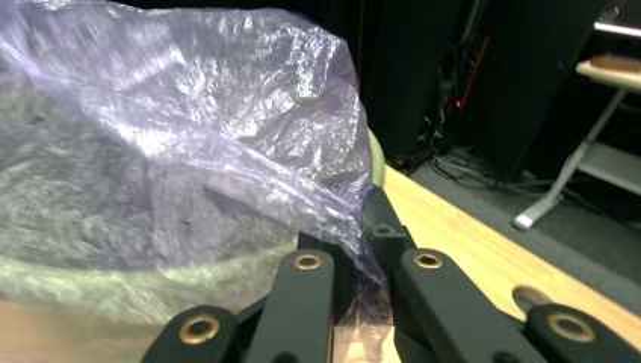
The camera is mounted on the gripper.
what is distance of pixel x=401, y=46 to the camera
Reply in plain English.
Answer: Close to 1.50 m.
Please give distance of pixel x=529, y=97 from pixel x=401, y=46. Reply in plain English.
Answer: ~0.64 m
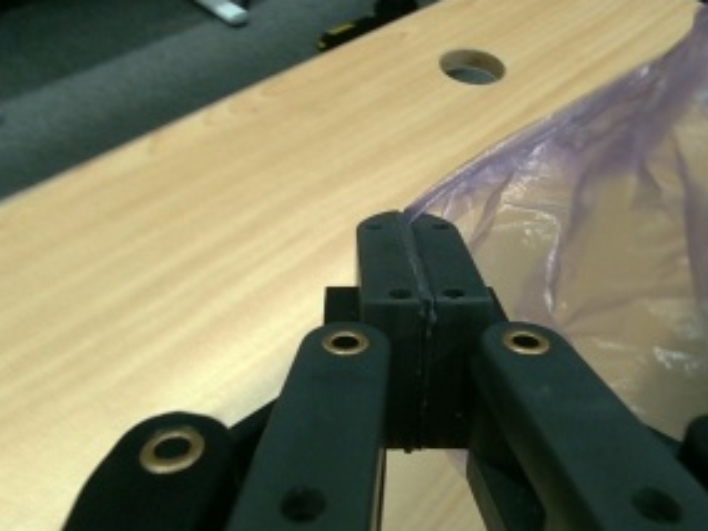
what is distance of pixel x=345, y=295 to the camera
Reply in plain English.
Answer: Close to 0.10 m.
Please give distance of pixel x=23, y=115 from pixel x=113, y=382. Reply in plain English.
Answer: ~1.42 m
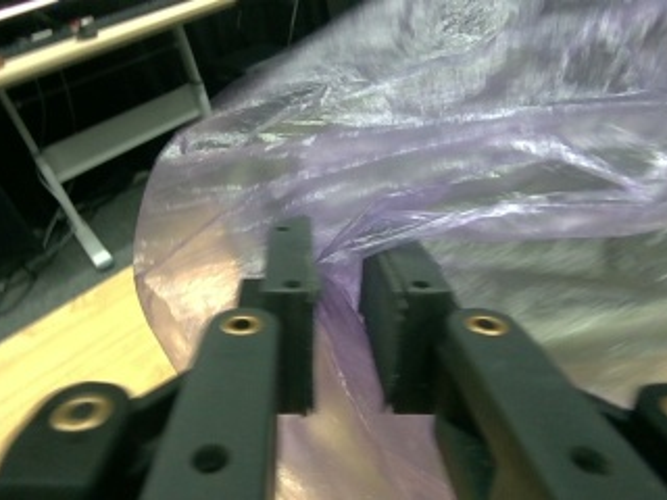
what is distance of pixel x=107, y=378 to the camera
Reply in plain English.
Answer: Close to 0.39 m.
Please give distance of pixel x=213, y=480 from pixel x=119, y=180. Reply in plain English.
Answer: ~2.34 m
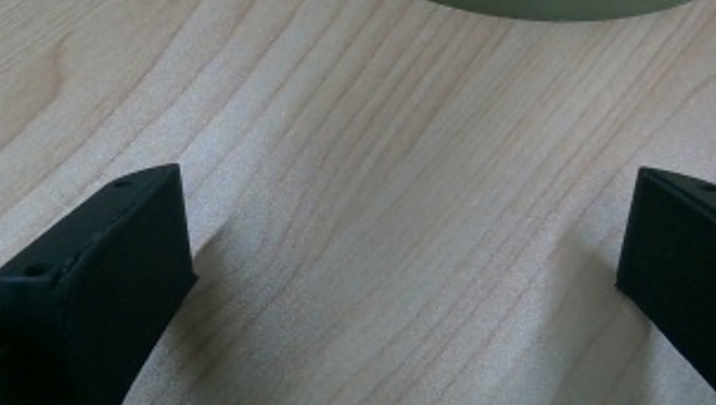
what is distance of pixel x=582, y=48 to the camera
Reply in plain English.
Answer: Close to 0.12 m.
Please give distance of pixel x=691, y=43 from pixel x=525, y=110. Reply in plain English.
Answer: ~0.05 m
